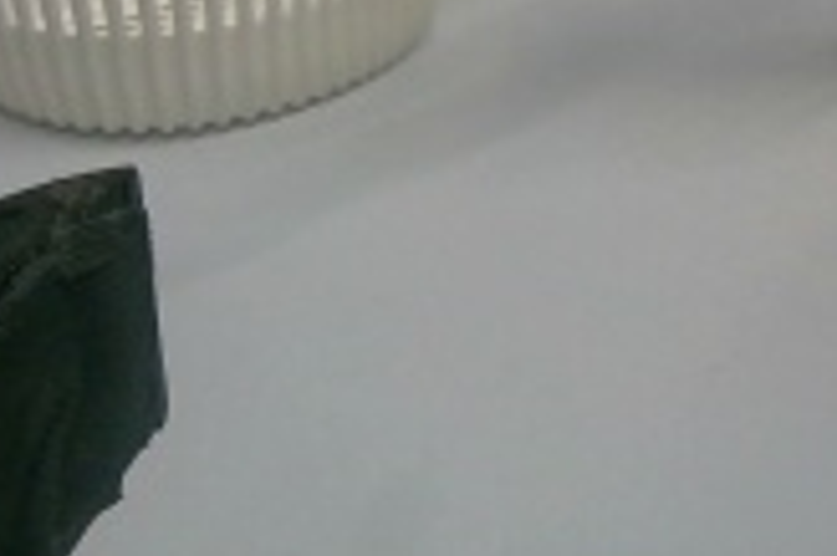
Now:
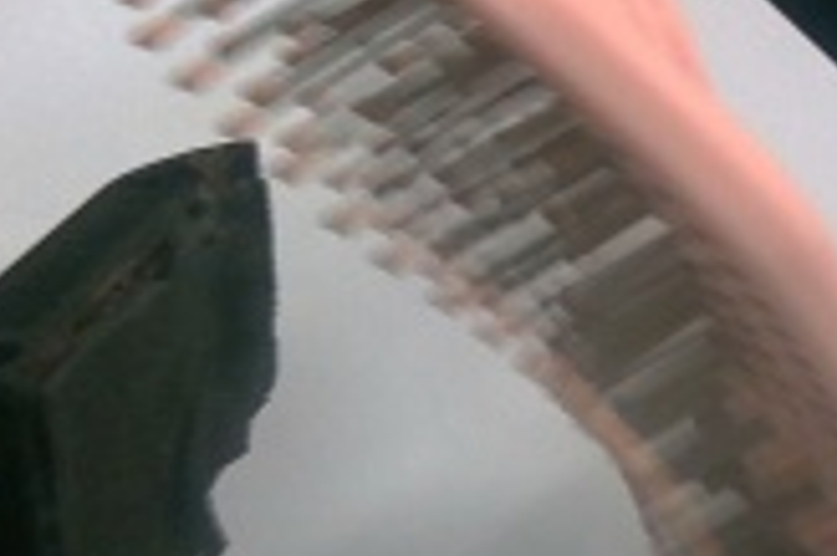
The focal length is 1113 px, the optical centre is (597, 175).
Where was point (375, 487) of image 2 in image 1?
out of view
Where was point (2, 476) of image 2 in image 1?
on the gripper
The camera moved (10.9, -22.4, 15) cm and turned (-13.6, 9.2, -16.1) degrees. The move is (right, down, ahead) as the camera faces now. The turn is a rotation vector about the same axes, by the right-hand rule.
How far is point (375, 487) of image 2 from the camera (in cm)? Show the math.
Match in image 1: out of view, so can't triangulate
Depth by eye: about 26.1 cm
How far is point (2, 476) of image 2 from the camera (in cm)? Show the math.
Match in image 1: it moves with the camera, so can't triangulate
Depth by eye: about 6.4 cm
